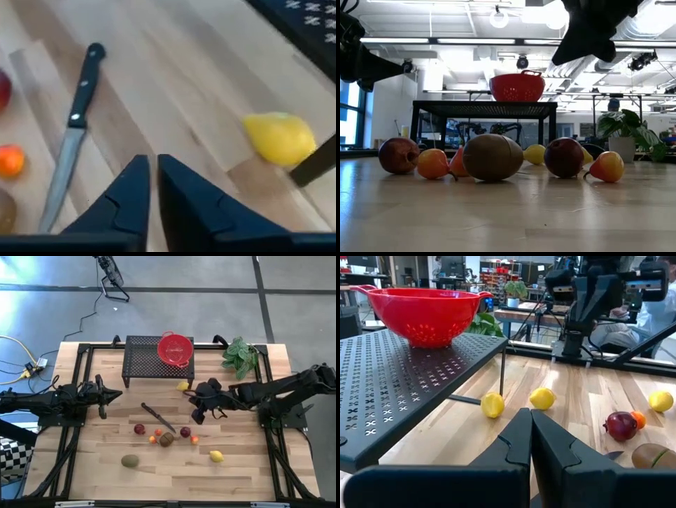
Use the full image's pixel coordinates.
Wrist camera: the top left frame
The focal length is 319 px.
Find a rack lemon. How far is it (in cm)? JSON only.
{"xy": [280, 139], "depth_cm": 26.3}
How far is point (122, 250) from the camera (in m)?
0.035
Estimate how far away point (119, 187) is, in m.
0.078
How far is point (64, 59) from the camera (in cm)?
37.2
